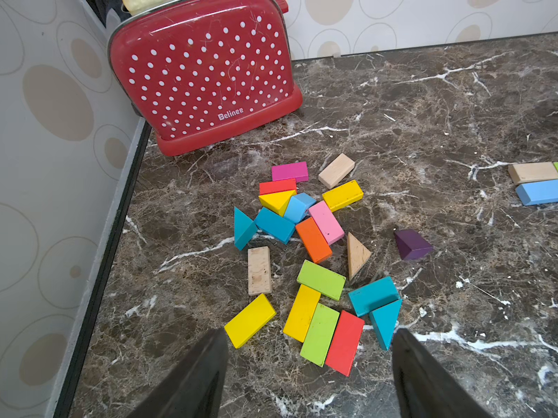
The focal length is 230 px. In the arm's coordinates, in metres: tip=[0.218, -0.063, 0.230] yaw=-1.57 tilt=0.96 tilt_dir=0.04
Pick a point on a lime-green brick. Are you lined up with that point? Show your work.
Lime-green brick: at (324, 319)
Where the gripper would land if it went straight down: (315, 342)
Gap right in the picture ≈ 0.012 m
Gap up in the picture ≈ 0.022 m
Picture right, in the arm's axes = (cos(yaw), sin(yaw)) = (cos(-1.57), sin(-1.57)) = (0.001, -1.000)
Picture up, in the arm's axes = (-sin(yaw), cos(yaw)) = (1.000, 0.001)
Move = gap right × picture right + gap up × picture up = 0.012 × (0.001, -1.000) + 0.022 × (1.000, 0.001) = (0.022, -0.012) m
Goal = tip + move = (0.218, -0.063) + (0.022, -0.012) = (0.240, -0.075) m
Length of the move = √(0.022² + (-0.012)²) = 0.025 m
Lined up (within 0.02 m)? 0.025 ≥ 0.02, so no
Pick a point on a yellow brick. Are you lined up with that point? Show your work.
Yellow brick: at (259, 312)
Where the gripper would land if it went straight down: (315, 342)
Gap right in the picture ≈ -0.071 m
Gap up in the picture ≈ 0.031 m
Picture right, in the arm's axes = (cos(yaw), sin(yaw)) = (cos(-1.57), sin(-1.57)) = (0.001, -1.000)
Picture up, in the arm's axes = (-sin(yaw), cos(yaw)) = (1.000, 0.001)
Move = gap right × picture right + gap up × picture up = -0.071 × (0.001, -1.000) + 0.031 × (1.000, 0.001) = (0.031, 0.071) m
Goal = tip + move = (0.218, -0.063) + (0.031, 0.071) = (0.249, 0.008) m
Length of the move = √(0.031² + 0.071²) = 0.077 m
Lined up (within 0.02 m)? 0.077 ≥ 0.02, so no
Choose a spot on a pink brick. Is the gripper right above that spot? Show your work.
Pink brick: at (331, 230)
Where the gripper would land if it went straight down: (315, 342)
Gap right in the picture ≈ 0.026 m
Gap up in the picture ≈ 0.135 m
Picture right, in the arm's axes = (cos(yaw), sin(yaw)) = (cos(-1.57), sin(-1.57)) = (0.001, -1.000)
Picture up, in the arm's axes = (-sin(yaw), cos(yaw)) = (1.000, 0.001)
Move = gap right × picture right + gap up × picture up = 0.026 × (0.001, -1.000) + 0.135 × (1.000, 0.001) = (0.135, -0.026) m
Goal = tip + move = (0.218, -0.063) + (0.135, -0.026) = (0.353, -0.089) m
Length of the move = √(0.135² + (-0.026)²) = 0.137 m
Lined up (within 0.02 m)? 0.137 ≥ 0.02, so no
